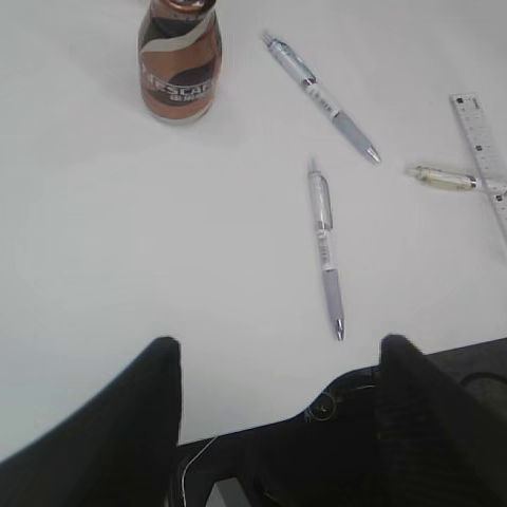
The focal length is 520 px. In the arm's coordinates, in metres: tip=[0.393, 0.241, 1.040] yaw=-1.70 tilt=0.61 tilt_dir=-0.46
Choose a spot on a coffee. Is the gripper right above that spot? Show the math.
Coffee: pixel (180, 59)
Spot straight below the gripper: (191, 351)
Offset right in the image: about -0.022 m
Offset up in the image: about 0.183 m
Image right, in the arm's axes = (cos(yaw), sin(yaw)) = (cos(-1.70), sin(-1.70)) = (-0.129, -0.992)
Image up, in the arm's axes = (-sin(yaw), cos(yaw)) = (0.992, -0.129)
Move = offset right * image right + offset up * image up = -0.022 * (-0.129, -0.992) + 0.183 * (0.992, -0.129) = (0.184, -0.002) m
Goal = tip + move = (0.393, 0.241) + (0.184, -0.002) = (0.577, 0.239) m
Distance to move = sqrt(0.184^2 + (-0.002)^2) = 0.184 m
Lined up (within 0.02 m)? 0.184 >= 0.02, so no
